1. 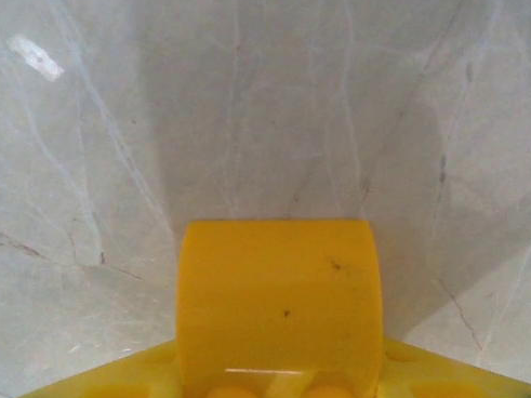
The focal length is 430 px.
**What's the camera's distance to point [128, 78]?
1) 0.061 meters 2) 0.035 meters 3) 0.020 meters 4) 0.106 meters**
1)

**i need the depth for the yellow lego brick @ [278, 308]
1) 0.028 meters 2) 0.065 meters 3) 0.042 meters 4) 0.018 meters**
2)

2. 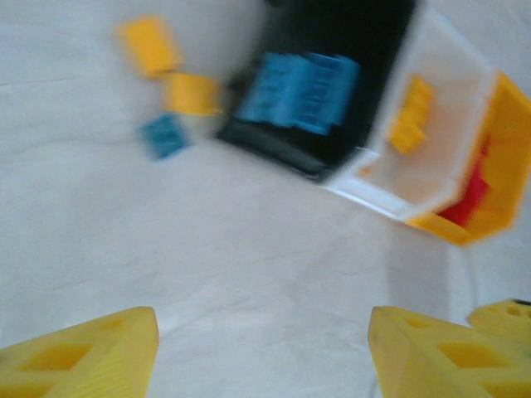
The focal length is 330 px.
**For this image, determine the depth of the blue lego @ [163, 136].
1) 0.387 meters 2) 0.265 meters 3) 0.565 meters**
2)

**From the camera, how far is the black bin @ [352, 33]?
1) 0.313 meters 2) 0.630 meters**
1)

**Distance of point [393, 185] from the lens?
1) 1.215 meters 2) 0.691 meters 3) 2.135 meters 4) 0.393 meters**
4)

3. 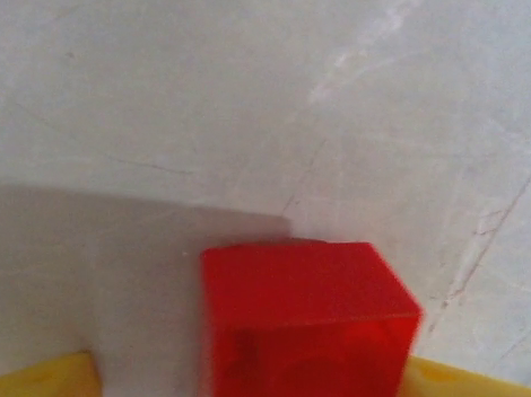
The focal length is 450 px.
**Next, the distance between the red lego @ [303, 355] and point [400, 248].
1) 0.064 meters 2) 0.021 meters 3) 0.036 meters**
3)

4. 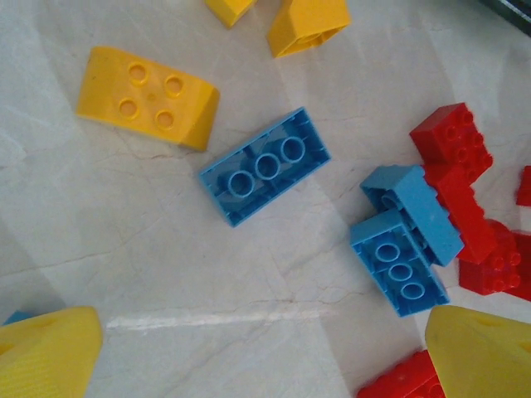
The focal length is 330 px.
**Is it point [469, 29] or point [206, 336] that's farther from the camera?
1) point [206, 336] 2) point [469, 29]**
2)

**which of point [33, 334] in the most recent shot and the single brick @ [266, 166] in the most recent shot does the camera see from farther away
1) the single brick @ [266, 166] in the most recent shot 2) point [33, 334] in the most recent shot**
1)

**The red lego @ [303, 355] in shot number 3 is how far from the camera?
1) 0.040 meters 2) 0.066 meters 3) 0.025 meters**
2)

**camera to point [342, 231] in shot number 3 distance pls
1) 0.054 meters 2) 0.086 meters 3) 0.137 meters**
2)

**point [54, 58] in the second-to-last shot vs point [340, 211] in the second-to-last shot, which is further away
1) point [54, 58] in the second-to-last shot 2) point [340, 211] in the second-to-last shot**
2)

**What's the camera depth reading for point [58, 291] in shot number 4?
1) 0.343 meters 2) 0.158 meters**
2)

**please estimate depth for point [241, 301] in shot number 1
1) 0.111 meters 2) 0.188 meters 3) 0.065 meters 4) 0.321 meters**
3)

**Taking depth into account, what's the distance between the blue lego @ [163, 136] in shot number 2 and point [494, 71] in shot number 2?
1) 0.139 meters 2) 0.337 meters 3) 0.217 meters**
2)

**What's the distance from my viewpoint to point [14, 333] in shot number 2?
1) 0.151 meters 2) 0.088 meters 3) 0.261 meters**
3)

